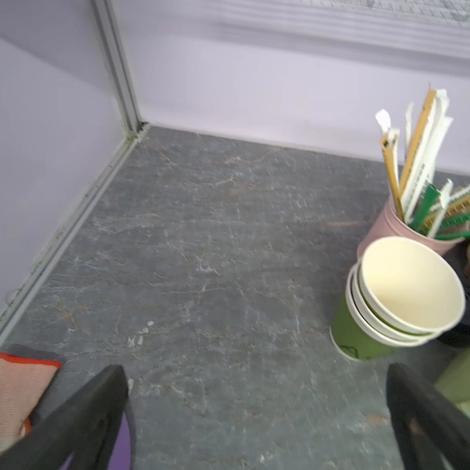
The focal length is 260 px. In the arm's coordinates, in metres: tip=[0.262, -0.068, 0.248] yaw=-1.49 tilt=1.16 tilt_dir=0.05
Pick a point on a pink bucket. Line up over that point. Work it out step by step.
Pink bucket: pixel (387, 226)
Spot straight below the gripper: (229, 439)
Offset right in the image ≈ 0.192 m
Offset up in the image ≈ 0.200 m
Image right, in the arm's axes = (cos(yaw), sin(yaw)) = (cos(-1.49), sin(-1.49)) = (0.081, -0.997)
Image up, in the arm's axes = (-sin(yaw), cos(yaw)) = (0.997, 0.081)
Move = offset right × image right + offset up × image up = 0.192 × (0.081, -0.997) + 0.200 × (0.997, 0.081) = (0.215, -0.175) m
Goal = tip + move = (0.262, -0.068) + (0.215, -0.175) = (0.477, -0.243) m
Length of the move = √(0.215² + (-0.175)²) = 0.277 m
Lined up already (within 0.02 m)? 0.277 ≥ 0.02, so no
